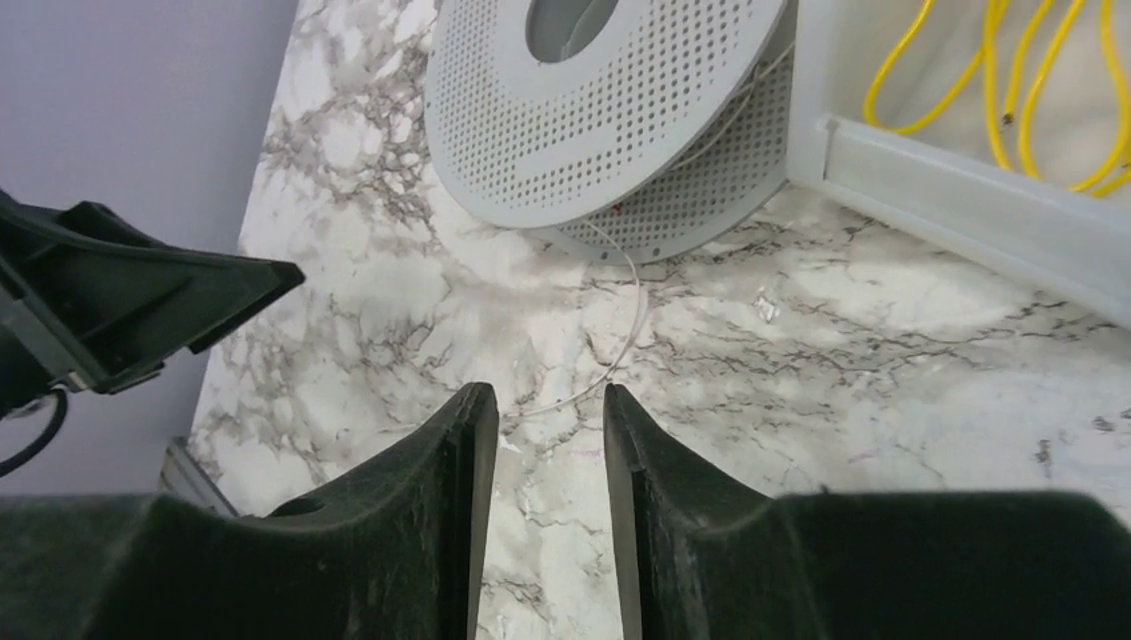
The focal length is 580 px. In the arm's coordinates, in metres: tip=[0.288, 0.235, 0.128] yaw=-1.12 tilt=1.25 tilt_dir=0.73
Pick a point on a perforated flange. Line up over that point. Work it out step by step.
Perforated flange: at (555, 134)
Spot straight below the gripper: (740, 429)
Gap right in the image ≈ -0.035 m
Gap up in the image ≈ 0.114 m
Image right, in the arm's axes = (cos(yaw), sin(yaw)) = (cos(-1.12), sin(-1.12)) = (0.436, -0.900)
Image up, in the arm's axes = (-sin(yaw), cos(yaw)) = (0.900, 0.436)
Move = gap right * image right + gap up * image up = -0.035 * (0.436, -0.900) + 0.114 * (0.900, 0.436) = (0.087, 0.081) m
Target = tip + move = (0.288, 0.235) + (0.087, 0.081) = (0.375, 0.316) m
Length of the move = sqrt(0.087^2 + 0.081^2) = 0.119 m
Already lined up (within 0.02 m)? 0.119 >= 0.02, so no
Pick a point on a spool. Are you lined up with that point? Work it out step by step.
Spool: at (606, 123)
Spot straight below the gripper: (740, 429)
Gap right in the image ≈ -0.010 m
Gap up in the image ≈ 0.108 m
Image right, in the arm's axes = (cos(yaw), sin(yaw)) = (cos(-1.12), sin(-1.12)) = (0.436, -0.900)
Image up, in the arm's axes = (-sin(yaw), cos(yaw)) = (0.900, 0.436)
Move = gap right * image right + gap up * image up = -0.010 * (0.436, -0.900) + 0.108 * (0.900, 0.436) = (0.093, 0.056) m
Target = tip + move = (0.288, 0.235) + (0.093, 0.056) = (0.381, 0.291) m
Length of the move = sqrt(0.093^2 + 0.056^2) = 0.109 m
Lined up (within 0.02 m)? 0.109 >= 0.02, so no
